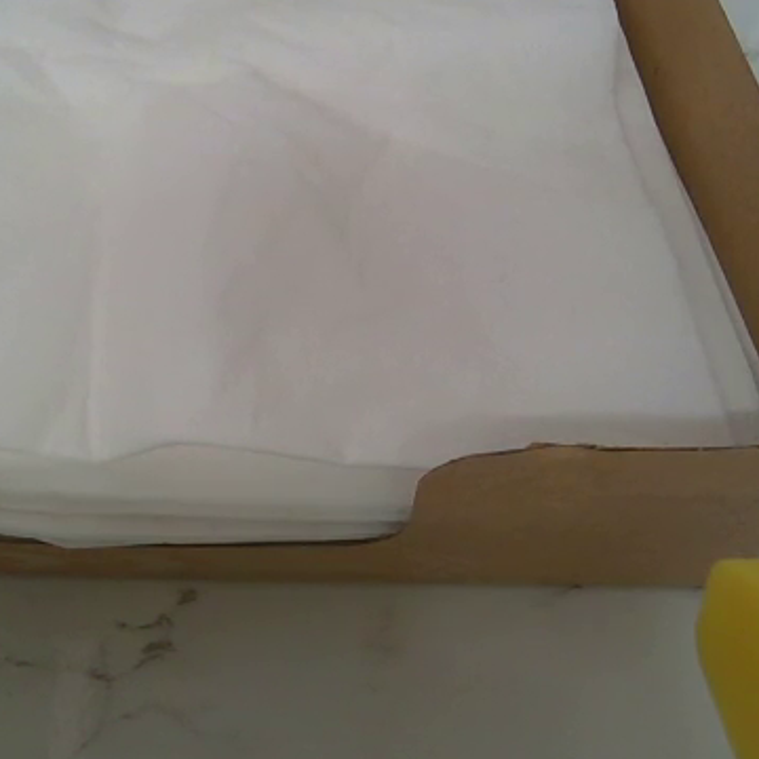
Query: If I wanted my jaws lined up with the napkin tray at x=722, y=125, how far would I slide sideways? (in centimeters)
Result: My estimate is 8.3 centimeters right.
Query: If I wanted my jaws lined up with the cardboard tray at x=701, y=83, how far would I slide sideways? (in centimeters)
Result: My estimate is 8.3 centimeters right.
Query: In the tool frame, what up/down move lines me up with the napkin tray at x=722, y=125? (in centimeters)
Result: You'd move 2.9 centimeters up.
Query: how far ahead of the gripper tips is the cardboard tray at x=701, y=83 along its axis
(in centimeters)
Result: Estimated 10.3 centimeters.
